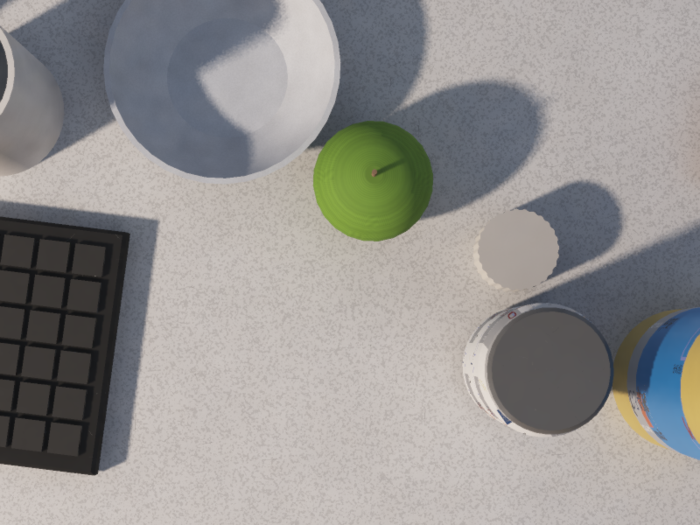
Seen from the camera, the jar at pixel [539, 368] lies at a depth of 24 inches.
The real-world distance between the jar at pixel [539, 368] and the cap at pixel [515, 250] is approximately 4 inches.
